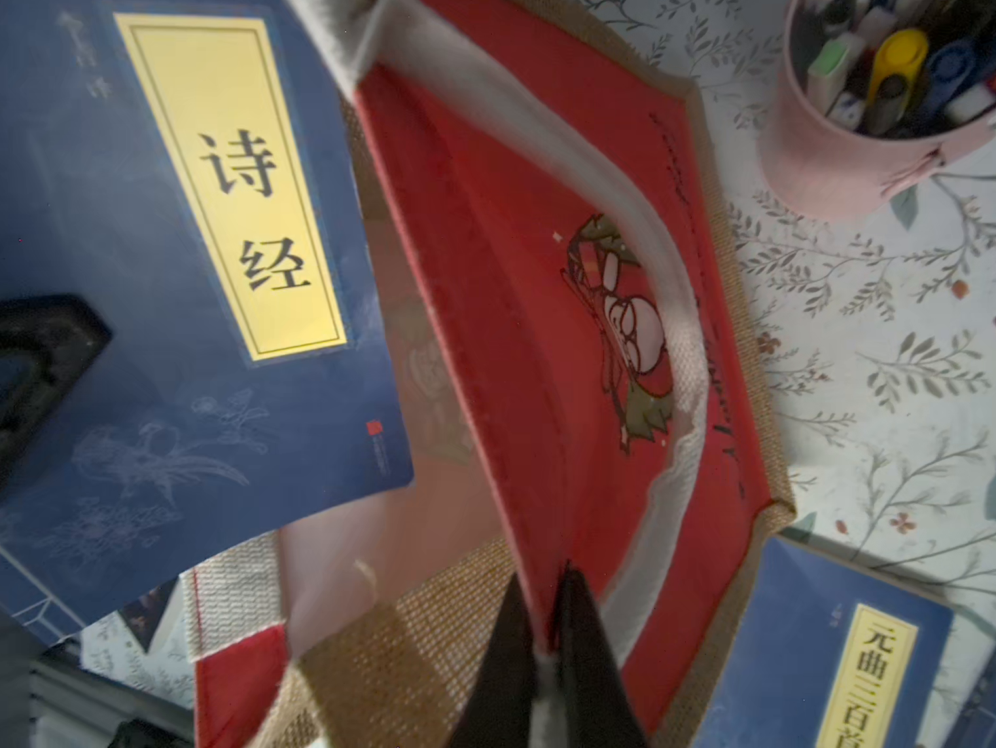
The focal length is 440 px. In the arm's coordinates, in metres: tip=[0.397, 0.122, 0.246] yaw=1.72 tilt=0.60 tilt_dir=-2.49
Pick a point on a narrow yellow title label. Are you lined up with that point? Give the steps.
Narrow yellow title label: pixel (204, 61)
Where the gripper would land, going straight down: (661, 442)
Offset right in the image ≈ -0.079 m
Offset up in the image ≈ 0.113 m
Image right, in the arm's axes = (cos(yaw), sin(yaw)) = (cos(1.72), sin(1.72)) = (-0.149, 0.989)
Image up, in the arm's axes = (-sin(yaw), cos(yaw)) = (-0.989, -0.149)
Move = offset right · image right + offset up · image up = -0.079 · (-0.149, 0.989) + 0.113 · (-0.989, -0.149) = (-0.100, -0.095) m
Goal = tip + move = (0.397, 0.122) + (-0.100, -0.095) = (0.297, 0.027) m
Length of the move = √((-0.100)² + (-0.095)²) = 0.138 m
Lined up (within 0.02 m)? 0.138 ≥ 0.02, so no
